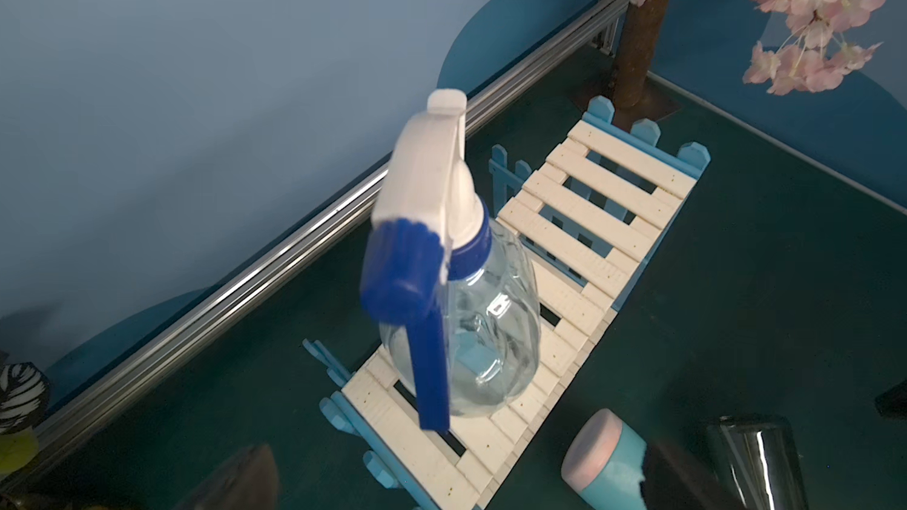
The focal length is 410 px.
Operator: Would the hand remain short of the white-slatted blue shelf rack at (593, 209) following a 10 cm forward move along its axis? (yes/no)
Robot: yes
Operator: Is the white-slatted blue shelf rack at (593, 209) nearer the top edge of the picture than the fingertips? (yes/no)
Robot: yes
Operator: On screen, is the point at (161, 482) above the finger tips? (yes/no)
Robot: no
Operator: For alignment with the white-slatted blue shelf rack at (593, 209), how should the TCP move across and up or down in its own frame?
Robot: right: 10.1 cm / down: 5.0 cm
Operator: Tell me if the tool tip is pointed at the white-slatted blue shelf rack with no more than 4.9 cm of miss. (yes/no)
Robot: no
